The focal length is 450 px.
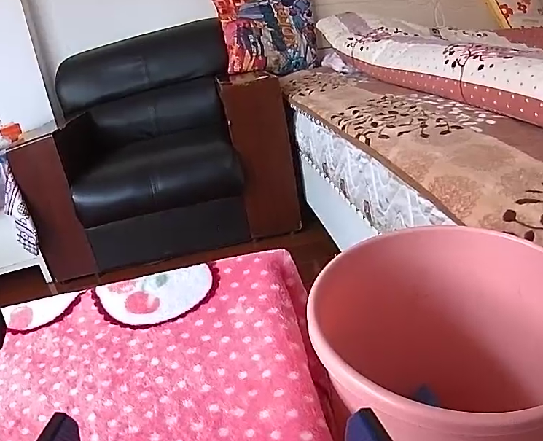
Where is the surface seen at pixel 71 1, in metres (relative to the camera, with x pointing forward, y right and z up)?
(1.742, -0.857, 1.049)

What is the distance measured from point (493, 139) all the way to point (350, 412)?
0.549 metres

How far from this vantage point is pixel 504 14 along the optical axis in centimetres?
181.3

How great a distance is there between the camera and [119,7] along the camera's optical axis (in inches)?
70.48

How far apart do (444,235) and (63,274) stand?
1.413 metres

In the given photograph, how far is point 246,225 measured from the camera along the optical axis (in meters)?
1.501

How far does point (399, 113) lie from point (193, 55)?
43.54 inches

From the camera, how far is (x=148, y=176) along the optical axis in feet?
4.564

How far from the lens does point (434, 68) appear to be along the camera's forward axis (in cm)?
95.7

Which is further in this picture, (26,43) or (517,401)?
(26,43)

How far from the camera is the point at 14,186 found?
130.7 centimetres

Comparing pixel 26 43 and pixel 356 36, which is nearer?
pixel 356 36

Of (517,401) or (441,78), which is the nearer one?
(517,401)

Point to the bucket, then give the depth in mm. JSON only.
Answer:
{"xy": [461, 347], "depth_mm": 400}

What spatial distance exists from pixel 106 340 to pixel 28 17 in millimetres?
1958

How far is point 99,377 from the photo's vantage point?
0.313 meters

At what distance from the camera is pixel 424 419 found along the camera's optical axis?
202 millimetres

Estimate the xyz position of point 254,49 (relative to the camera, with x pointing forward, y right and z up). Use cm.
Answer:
(167.7, -5.0, 67.6)
